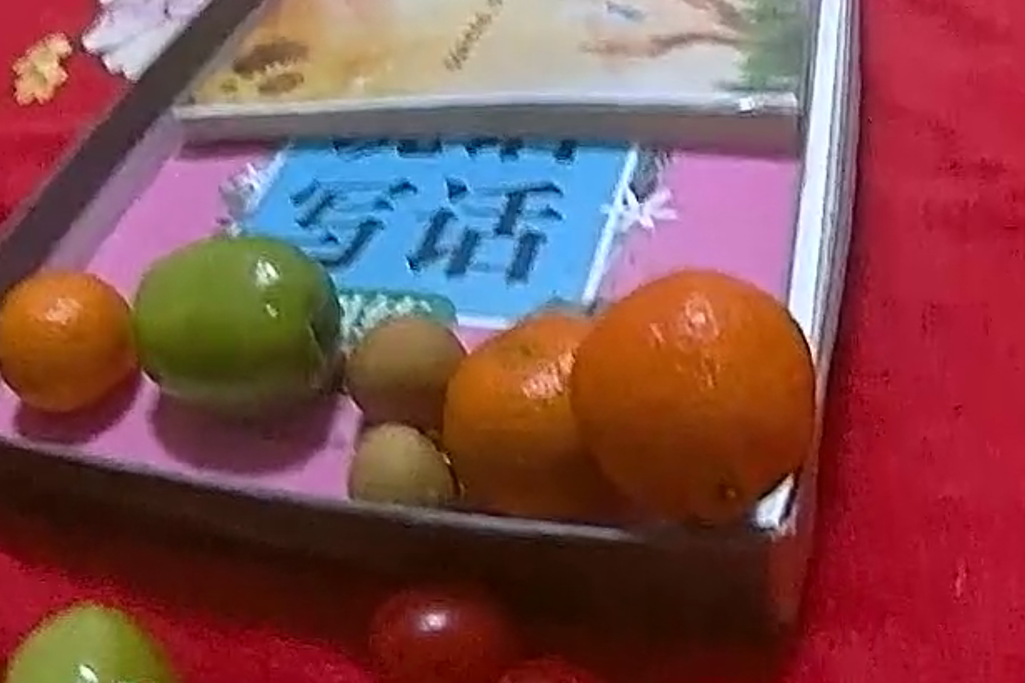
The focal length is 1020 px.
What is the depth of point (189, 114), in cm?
31.3
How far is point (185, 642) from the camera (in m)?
0.204
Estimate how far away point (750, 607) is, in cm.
18.2
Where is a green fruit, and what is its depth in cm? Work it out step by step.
Position in the image: (234, 315)
Edges: (236, 237), (236, 417)
Size in pixels = 417 − 237 = 180 px
Real size ≈ 4.1 cm
Depth = focal length × real size ÷ size in pixels = 1020 × 4.1 ÷ 180 = 23.2 cm
